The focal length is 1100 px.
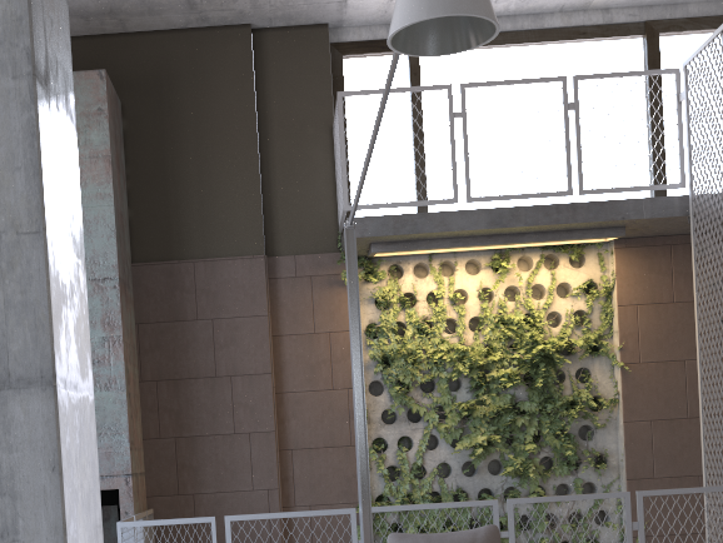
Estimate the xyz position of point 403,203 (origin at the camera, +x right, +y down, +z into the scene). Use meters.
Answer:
(0.32, -0.52, 9.03)

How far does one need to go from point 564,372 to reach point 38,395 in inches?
309

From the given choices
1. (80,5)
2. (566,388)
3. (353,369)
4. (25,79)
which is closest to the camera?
(25,79)

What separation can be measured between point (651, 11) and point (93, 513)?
876 cm

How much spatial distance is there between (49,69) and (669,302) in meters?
7.90

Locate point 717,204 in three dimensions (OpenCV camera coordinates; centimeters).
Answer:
(259, -45, 854)

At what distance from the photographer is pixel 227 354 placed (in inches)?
374

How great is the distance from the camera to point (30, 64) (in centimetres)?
264

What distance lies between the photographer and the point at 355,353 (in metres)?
6.47

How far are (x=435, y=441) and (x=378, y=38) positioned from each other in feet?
11.8

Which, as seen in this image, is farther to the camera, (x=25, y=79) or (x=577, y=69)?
(x=577, y=69)

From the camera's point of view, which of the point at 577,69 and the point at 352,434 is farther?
the point at 577,69

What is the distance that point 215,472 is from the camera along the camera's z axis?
9317mm

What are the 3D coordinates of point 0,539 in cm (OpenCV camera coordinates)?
(-85, 62, 246)

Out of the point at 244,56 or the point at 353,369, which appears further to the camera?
the point at 244,56

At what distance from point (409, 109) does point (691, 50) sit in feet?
8.22

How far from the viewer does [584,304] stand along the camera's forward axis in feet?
32.9

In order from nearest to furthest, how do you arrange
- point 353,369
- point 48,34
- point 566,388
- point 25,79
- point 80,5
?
point 25,79 → point 48,34 → point 353,369 → point 80,5 → point 566,388

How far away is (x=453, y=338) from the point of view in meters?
9.90

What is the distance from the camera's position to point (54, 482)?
2.49 metres

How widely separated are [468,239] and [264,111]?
2170mm

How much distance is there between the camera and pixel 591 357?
9.96m

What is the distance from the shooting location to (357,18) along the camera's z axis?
10.1 metres
